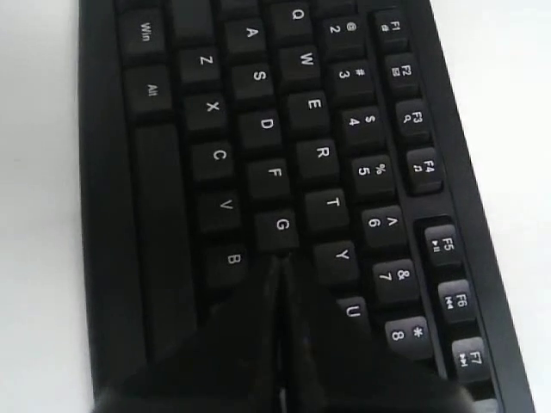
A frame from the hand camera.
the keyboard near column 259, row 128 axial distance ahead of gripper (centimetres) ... 5
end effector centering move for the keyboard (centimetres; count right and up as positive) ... -1, +4
